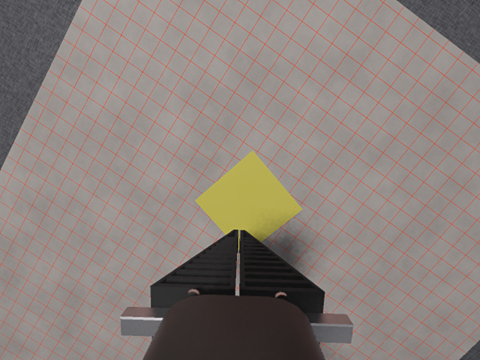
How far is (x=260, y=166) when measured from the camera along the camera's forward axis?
0.249 meters

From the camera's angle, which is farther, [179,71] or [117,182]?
[117,182]

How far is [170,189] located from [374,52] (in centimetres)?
30.8

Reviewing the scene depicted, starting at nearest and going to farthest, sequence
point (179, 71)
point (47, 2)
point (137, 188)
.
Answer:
point (179, 71) → point (137, 188) → point (47, 2)

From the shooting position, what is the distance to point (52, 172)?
266mm

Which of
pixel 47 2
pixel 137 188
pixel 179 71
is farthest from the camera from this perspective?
pixel 47 2

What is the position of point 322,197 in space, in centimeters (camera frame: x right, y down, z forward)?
(11.0, 2.4, 25.5)

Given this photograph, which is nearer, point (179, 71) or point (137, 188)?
point (179, 71)

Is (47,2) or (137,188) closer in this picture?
(137,188)

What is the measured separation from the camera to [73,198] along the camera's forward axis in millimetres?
270

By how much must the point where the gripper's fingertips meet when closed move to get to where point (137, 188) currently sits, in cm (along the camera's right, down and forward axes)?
(-14.1, -3.6, 10.4)

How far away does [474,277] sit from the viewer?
0.859ft

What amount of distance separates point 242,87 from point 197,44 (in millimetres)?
75

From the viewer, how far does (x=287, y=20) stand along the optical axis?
228 millimetres

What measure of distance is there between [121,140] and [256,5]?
0.780 ft

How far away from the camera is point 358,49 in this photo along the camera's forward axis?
0.230 meters

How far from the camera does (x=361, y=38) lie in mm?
228

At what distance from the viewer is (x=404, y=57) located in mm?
229

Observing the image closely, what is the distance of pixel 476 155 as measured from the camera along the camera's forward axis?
24.0 cm

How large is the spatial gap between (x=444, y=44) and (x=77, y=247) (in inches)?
21.62

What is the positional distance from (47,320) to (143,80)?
15.54 inches

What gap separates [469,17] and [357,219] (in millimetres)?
1354

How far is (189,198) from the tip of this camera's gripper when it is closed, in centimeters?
12.6

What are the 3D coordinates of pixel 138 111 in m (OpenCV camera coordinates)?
(-0.133, -0.090, 0.250)

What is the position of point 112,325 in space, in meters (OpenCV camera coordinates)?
(-0.198, 0.225, 0.295)

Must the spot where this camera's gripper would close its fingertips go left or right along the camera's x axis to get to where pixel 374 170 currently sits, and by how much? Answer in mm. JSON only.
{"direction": "right", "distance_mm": 175}
